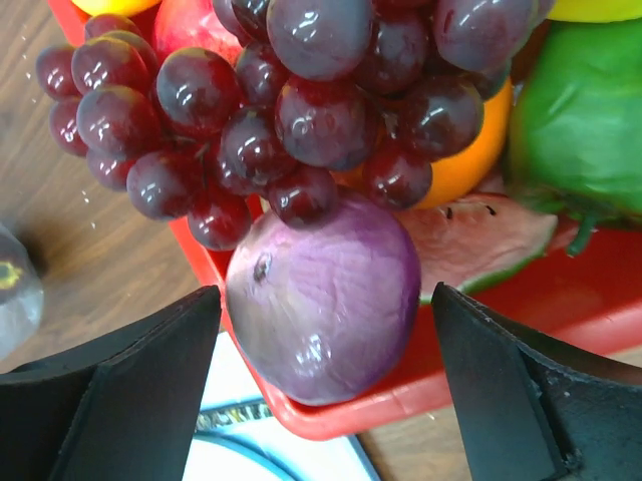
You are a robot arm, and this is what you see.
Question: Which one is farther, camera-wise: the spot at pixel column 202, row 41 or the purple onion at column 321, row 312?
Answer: The spot at pixel column 202, row 41.

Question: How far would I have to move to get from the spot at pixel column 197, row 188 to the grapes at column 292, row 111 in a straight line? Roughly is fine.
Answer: 45 millimeters.

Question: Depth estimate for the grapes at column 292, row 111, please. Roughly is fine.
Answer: 84 millimeters.

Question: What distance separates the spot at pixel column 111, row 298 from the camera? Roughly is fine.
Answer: 317 millimeters.

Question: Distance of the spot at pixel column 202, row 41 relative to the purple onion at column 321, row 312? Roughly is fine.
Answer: 114 millimeters.

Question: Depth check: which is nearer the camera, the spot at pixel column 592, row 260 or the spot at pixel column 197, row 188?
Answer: The spot at pixel column 197, row 188.

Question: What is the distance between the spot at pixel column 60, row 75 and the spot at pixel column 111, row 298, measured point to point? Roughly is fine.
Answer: 234 millimeters.

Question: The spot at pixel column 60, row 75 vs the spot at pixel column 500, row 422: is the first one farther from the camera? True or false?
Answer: True.

